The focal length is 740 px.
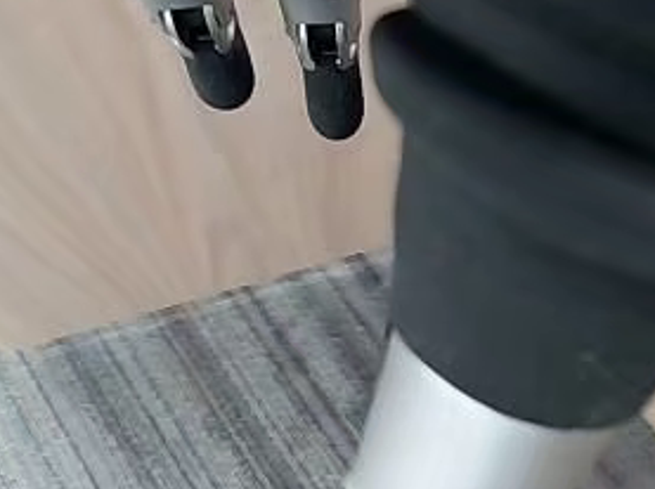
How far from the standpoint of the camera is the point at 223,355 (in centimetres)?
63.3

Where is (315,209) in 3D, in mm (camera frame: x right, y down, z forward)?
(-8, -26, 541)

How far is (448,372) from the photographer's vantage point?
8.6 cm

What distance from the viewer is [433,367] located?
0.088m

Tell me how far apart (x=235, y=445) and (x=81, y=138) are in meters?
0.302

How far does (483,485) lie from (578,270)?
5.0cm

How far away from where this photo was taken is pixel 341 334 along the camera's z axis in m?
0.638

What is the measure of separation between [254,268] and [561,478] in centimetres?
50.1

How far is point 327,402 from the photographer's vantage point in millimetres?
612

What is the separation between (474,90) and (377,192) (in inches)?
19.33

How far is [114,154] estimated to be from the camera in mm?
416

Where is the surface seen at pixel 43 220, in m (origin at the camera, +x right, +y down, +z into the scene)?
(-0.165, -0.013, 0.452)

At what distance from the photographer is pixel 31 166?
405 mm

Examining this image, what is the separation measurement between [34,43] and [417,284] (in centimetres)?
30.0

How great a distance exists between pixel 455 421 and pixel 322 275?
570mm

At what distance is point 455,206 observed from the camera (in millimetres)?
67

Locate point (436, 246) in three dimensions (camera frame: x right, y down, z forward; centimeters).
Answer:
(1.1, 0.0, 7.3)

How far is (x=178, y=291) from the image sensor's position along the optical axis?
0.590m
